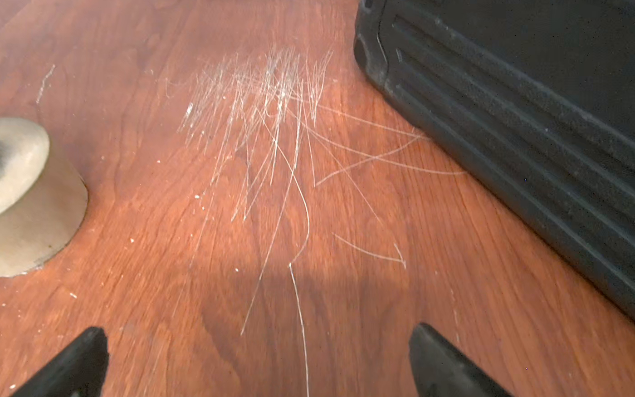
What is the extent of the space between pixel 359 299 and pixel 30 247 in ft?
0.588

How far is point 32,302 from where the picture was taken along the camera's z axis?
0.478ft

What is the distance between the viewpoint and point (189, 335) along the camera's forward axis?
0.496ft

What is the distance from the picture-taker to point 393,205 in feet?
0.678

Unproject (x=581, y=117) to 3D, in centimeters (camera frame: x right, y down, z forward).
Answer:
(11.3, -3.5, 15.7)

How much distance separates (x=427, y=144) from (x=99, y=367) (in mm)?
225

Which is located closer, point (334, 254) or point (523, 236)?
point (334, 254)

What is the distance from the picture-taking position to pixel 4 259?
5.37 inches

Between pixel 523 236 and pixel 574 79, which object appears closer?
pixel 574 79

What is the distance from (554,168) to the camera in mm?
180

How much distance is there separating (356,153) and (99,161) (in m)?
0.187

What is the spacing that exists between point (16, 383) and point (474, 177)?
0.280m

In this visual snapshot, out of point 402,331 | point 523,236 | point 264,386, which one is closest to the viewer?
point 264,386

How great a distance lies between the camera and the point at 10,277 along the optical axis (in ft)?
0.488

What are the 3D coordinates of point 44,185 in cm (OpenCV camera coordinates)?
(-14.4, -0.6, 13.7)

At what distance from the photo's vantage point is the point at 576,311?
7.38 inches

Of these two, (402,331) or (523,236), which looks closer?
(402,331)

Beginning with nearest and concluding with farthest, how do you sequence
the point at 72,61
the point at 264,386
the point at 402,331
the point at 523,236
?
1. the point at 264,386
2. the point at 402,331
3. the point at 523,236
4. the point at 72,61

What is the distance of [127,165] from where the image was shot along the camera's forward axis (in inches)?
7.73

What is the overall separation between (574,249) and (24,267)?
29.7 centimetres

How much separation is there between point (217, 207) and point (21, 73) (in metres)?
0.243

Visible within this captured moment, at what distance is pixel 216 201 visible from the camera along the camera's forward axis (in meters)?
0.191

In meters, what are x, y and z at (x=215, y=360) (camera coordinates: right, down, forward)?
(-0.051, 0.073, 0.148)
